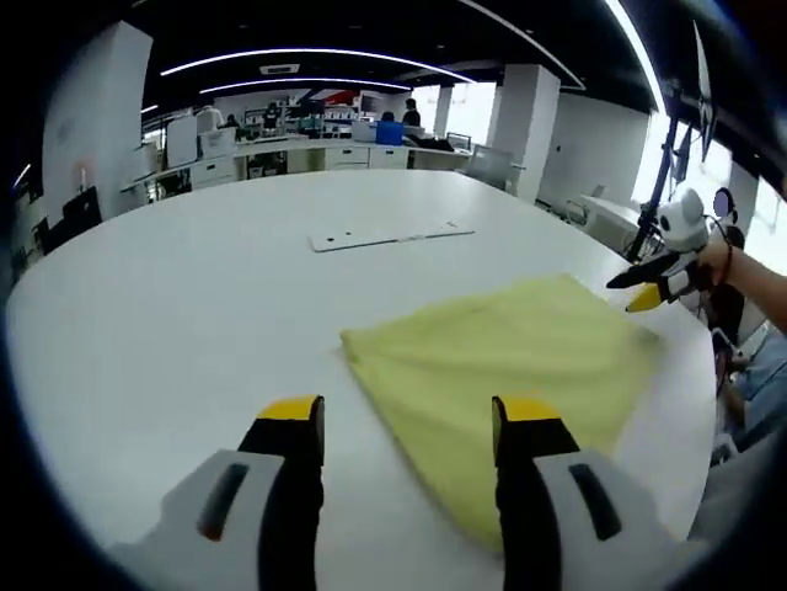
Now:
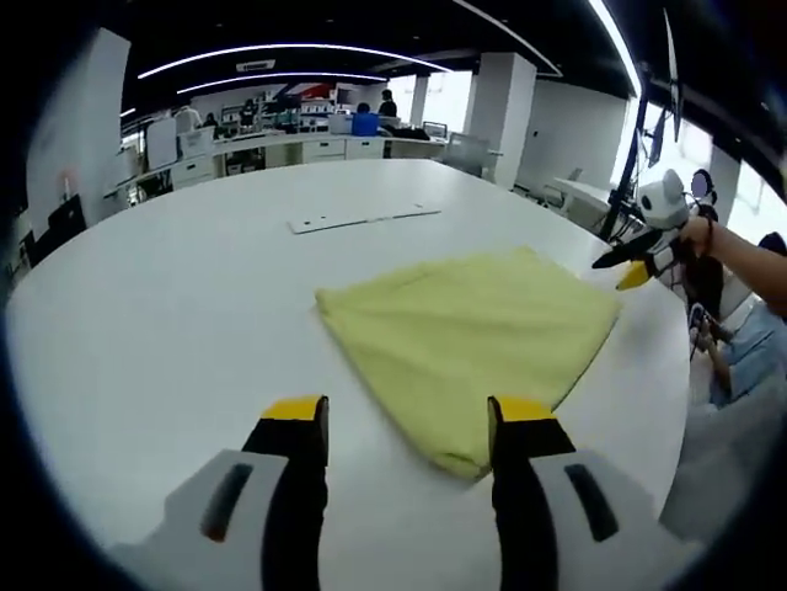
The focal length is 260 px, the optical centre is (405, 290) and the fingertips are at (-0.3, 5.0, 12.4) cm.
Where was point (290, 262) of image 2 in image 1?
[311, 287]
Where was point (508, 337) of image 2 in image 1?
[545, 384]
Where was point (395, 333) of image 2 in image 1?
[435, 387]
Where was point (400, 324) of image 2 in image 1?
[440, 376]
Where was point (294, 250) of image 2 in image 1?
[315, 270]
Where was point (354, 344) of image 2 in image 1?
[388, 400]
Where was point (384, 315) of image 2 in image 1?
[421, 364]
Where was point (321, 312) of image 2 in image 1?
[349, 358]
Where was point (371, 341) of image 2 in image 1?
[408, 398]
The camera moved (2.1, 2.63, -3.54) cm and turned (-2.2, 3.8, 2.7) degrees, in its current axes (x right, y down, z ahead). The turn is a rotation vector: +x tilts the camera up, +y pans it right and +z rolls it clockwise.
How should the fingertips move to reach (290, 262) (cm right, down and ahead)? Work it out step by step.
In image 1: (311, 287)
Lens distortion: too large to triangulate
Estimated depth: about 30.0 cm
Right of the camera: about -14.2 cm
Down from the camera: about -3.4 cm
Offset = (right, down, depth) - fingertips = (-14.2, -3.4, 30.0) - (-0.3, 5.0, 12.4) = (-13.9, -8.4, 17.6) cm
Between the fingers? no
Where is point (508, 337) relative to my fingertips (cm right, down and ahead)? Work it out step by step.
In image 1: (545, 384)
Lens distortion: too large to triangulate
Estimated depth: about 23.3 cm
Right of the camera: about 9.9 cm
Down from the camera: about 4.6 cm
Offset = (right, down, depth) - fingertips = (9.9, 4.6, 23.3) - (-0.3, 5.0, 12.4) = (10.2, -0.4, 10.9) cm
Between the fingers? no
